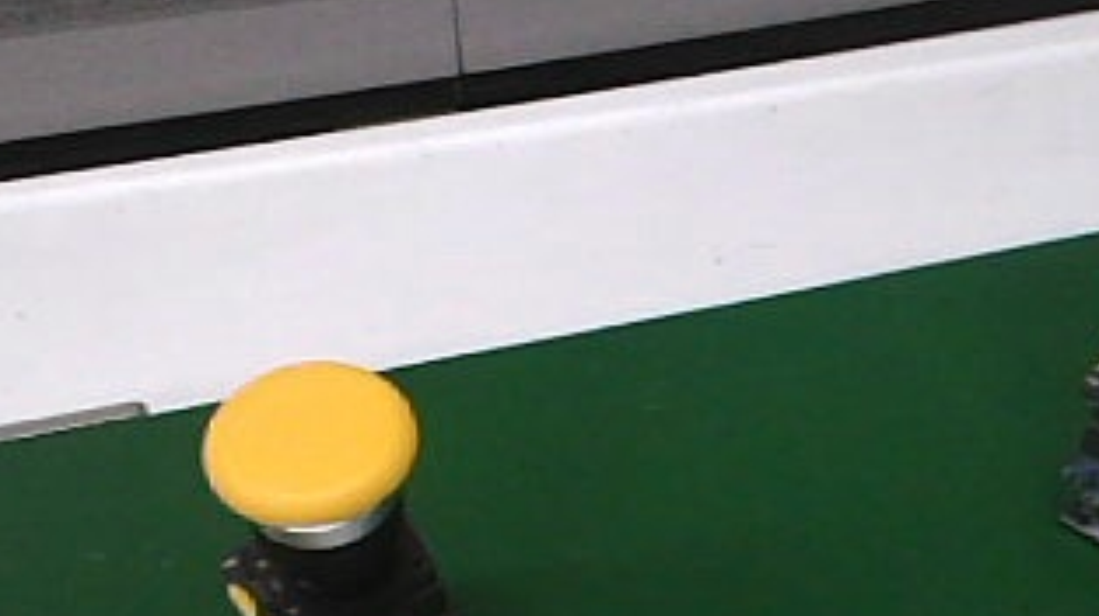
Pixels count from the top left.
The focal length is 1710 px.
Turning the camera which way, left or right, would succeed in moving the yellow cap near <313, 446> toward the centre of the frame? Left.
If the two vertical halves of the frame changed places, would the yellow cap near <313, 446> be found to the right of the centre line? Yes.
